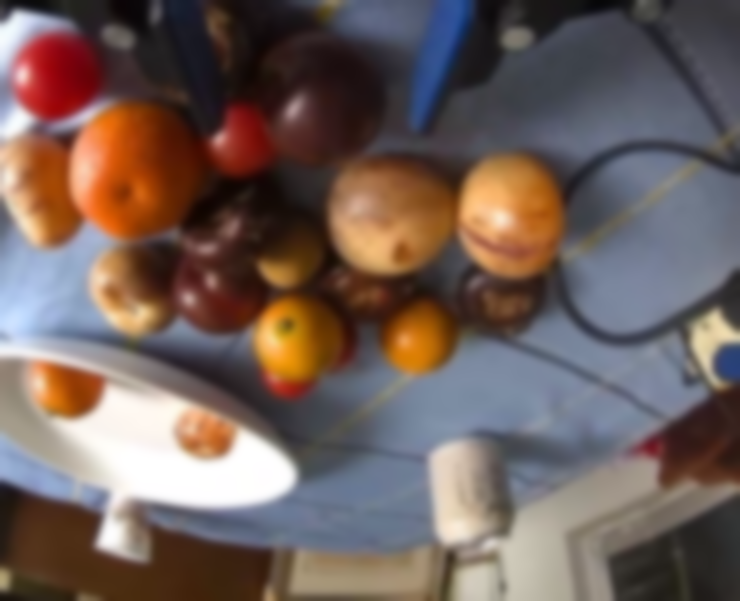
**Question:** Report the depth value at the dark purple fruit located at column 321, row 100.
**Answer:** ~0.109 m

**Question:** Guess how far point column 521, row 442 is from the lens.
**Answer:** ~0.389 m

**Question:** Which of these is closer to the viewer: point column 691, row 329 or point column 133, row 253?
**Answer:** point column 133, row 253

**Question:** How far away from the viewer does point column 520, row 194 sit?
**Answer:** ~0.140 m

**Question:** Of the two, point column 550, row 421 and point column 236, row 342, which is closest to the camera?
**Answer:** point column 236, row 342

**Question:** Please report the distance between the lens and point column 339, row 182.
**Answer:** ~0.152 m

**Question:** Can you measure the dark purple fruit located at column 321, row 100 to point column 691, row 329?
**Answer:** ~0.315 m

